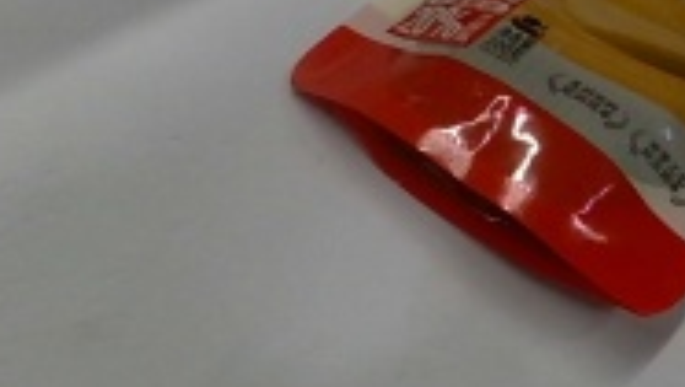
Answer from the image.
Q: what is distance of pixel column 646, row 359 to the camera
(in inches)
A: About 5.9 in
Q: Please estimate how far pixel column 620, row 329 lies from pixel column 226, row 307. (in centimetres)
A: About 7.3 cm
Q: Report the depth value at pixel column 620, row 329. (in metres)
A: About 0.153 m
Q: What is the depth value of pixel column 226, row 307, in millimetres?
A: About 148 mm
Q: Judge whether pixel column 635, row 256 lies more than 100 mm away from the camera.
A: Yes
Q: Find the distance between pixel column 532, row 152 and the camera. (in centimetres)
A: About 14.9 cm
